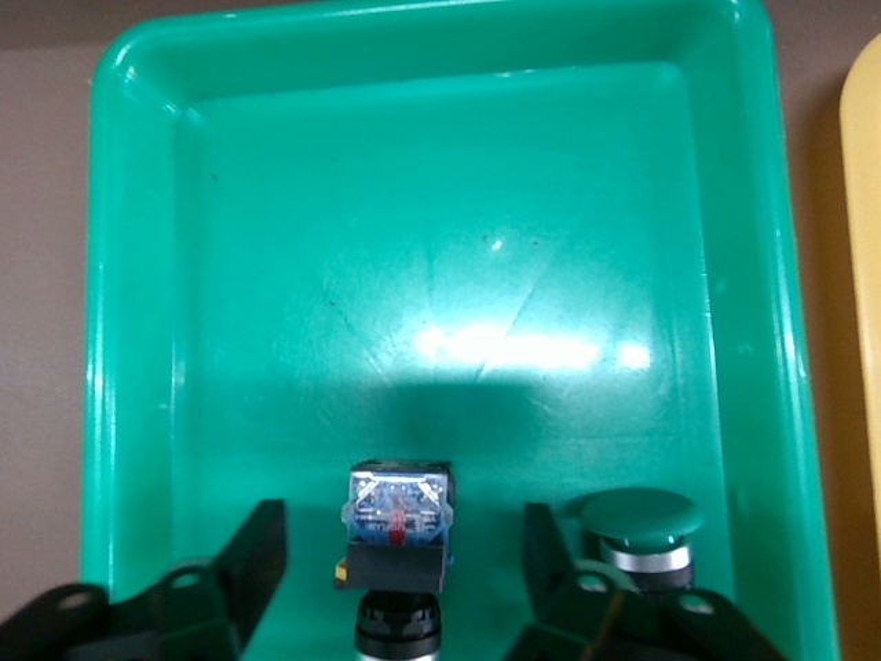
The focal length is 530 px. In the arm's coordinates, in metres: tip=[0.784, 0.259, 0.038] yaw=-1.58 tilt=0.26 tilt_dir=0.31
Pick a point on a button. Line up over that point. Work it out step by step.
Button: at (398, 523)
Where the gripper would land: (415, 516)
Offset right in the picture ≈ -0.006 m
Offset up in the picture ≈ -0.002 m
Picture right, in the arm's axes = (cos(yaw), sin(yaw)) = (cos(-1.58), sin(-1.58)) = (-0.009, -1.000)
Picture up, in the arm's axes = (-sin(yaw), cos(yaw)) = (1.000, -0.009)
Move = offset right * picture right + offset up * picture up = -0.006 * (-0.009, -1.000) + (-0.002) * (1.000, -0.009) = (-0.002, 0.006) m
Goal = tip + move = (0.784, 0.259) + (-0.002, 0.006) = (0.782, 0.265) m
Length of the move = sqrt((-0.002)^2 + 0.006^2) = 0.006 m
Lined up to begin with (within 0.02 m)? 0.006 < 0.02, so yes
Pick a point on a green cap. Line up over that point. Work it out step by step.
Green cap: at (642, 532)
Where the gripper would land: (415, 516)
Offset right in the picture ≈ 0.074 m
Offset up in the picture ≈ -0.004 m
Picture right, in the arm's axes = (cos(yaw), sin(yaw)) = (cos(-1.58), sin(-1.58)) = (-0.009, -1.000)
Picture up, in the arm's axes = (-sin(yaw), cos(yaw)) = (1.000, -0.009)
Move = offset right * picture right + offset up * picture up = 0.074 * (-0.009, -1.000) + (-0.004) * (1.000, -0.009) = (-0.005, -0.074) m
Goal = tip + move = (0.784, 0.259) + (-0.005, -0.074) = (0.779, 0.185) m
Length of the move = sqrt((-0.005)^2 + (-0.074)^2) = 0.074 m
Lined up to begin with (within 0.02 m)? 0.074 >= 0.02, so no
